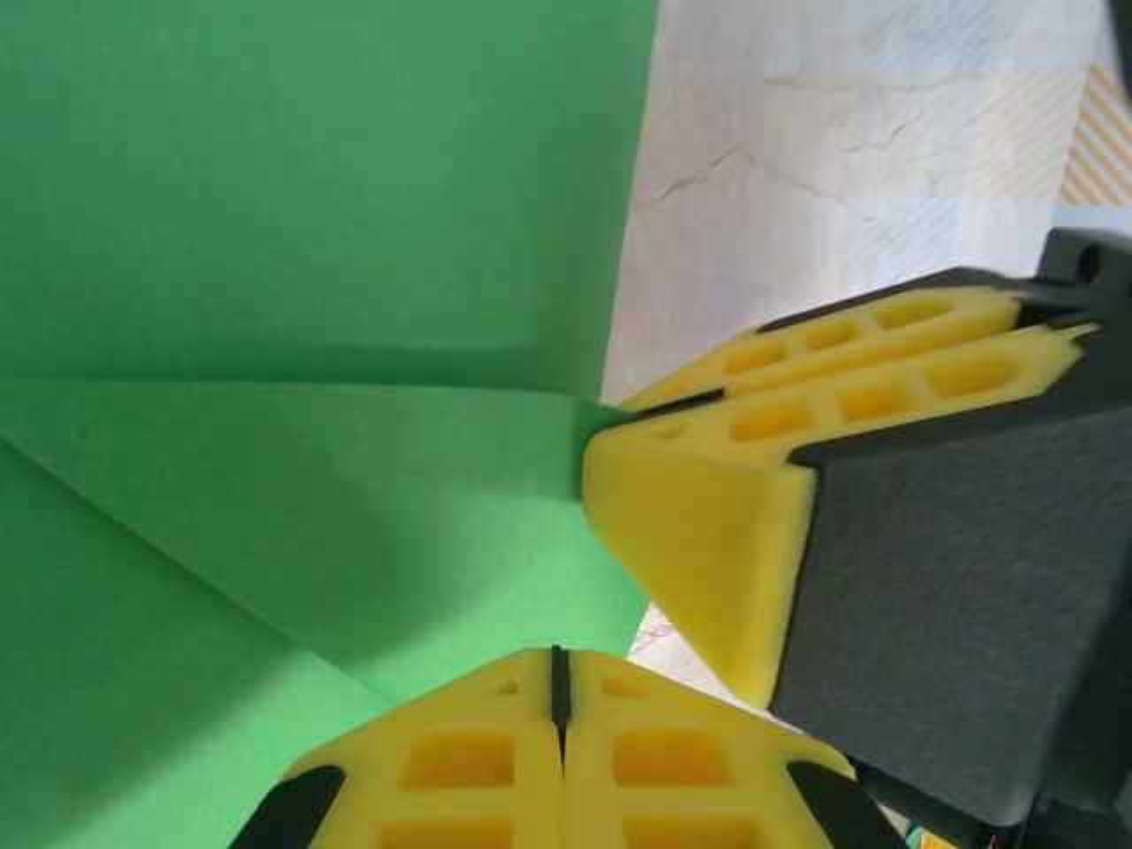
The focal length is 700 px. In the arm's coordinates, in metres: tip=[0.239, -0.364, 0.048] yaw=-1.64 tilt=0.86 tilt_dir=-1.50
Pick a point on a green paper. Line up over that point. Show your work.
Green paper: at (398, 526)
Spot straight below the gripper: (438, 618)
Gap right in the image ≈ -0.005 m
Gap up in the image ≈ 0.019 m
Image right, in the arm's axes = (cos(yaw), sin(yaw)) = (cos(-1.64), sin(-1.64)) = (-0.069, -0.998)
Image up, in the arm's axes = (-sin(yaw), cos(yaw)) = (0.998, -0.069)
Move = gap right * image right + gap up * image up = -0.005 * (-0.069, -0.998) + 0.019 * (0.998, -0.069) = (0.019, 0.004) m
New position = tip + move = (0.239, -0.364) + (0.019, 0.004) = (0.258, -0.360) m
Length of the move = sqrt(0.019^2 + 0.004^2) = 0.019 m
Already lined up (within 0.02 m)? 0.019 < 0.02, so yes
